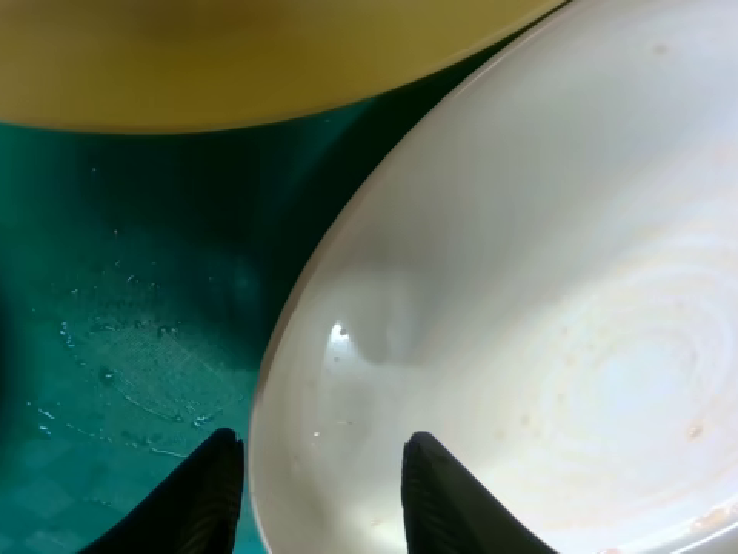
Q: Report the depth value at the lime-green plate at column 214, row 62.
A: Close to 7.5 cm.
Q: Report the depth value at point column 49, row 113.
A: Close to 7.2 cm.
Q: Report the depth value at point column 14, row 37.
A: Close to 6.7 cm.
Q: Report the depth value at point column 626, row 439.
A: Close to 13.6 cm.
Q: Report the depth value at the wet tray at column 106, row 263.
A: Close to 9.0 cm.
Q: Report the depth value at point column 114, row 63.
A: Close to 7.2 cm.
